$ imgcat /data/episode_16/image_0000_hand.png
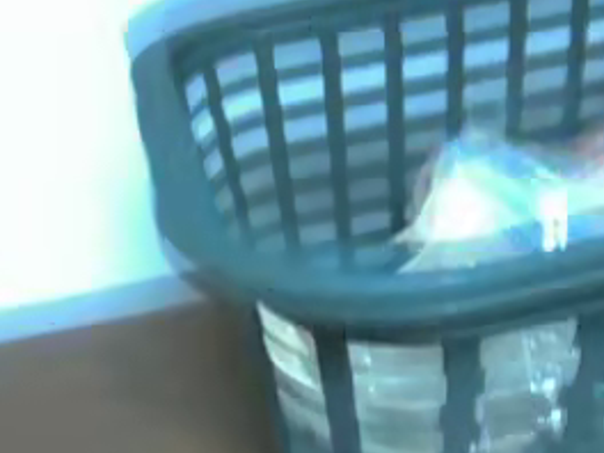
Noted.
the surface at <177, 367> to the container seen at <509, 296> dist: 46.0 cm
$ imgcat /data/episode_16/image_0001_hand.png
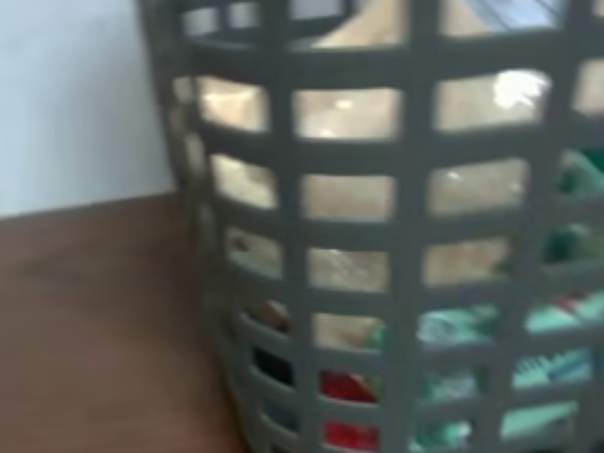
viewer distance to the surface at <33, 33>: 54.6 cm
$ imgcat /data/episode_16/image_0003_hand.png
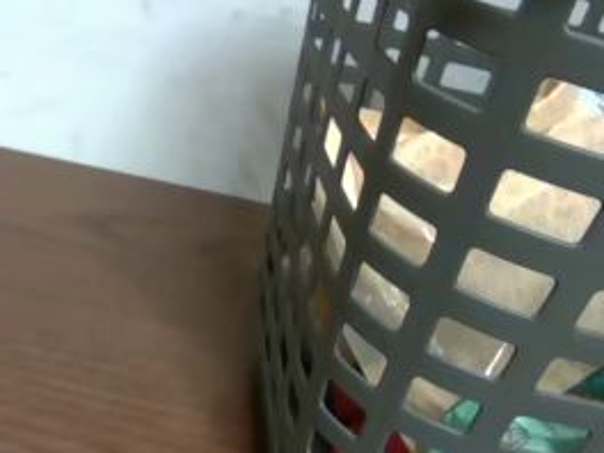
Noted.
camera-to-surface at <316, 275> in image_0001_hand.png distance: 21.8 cm
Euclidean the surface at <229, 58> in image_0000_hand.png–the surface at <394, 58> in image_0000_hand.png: 9.3 cm
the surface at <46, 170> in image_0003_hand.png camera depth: 57.6 cm
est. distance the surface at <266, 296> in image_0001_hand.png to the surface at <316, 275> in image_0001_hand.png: 2.0 cm
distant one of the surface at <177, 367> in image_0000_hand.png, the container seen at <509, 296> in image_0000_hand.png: the surface at <177, 367> in image_0000_hand.png
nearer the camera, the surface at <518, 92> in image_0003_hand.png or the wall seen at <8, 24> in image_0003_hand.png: the surface at <518, 92> in image_0003_hand.png
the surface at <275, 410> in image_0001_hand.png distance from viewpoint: 26.9 cm
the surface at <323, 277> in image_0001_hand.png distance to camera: 21.8 cm
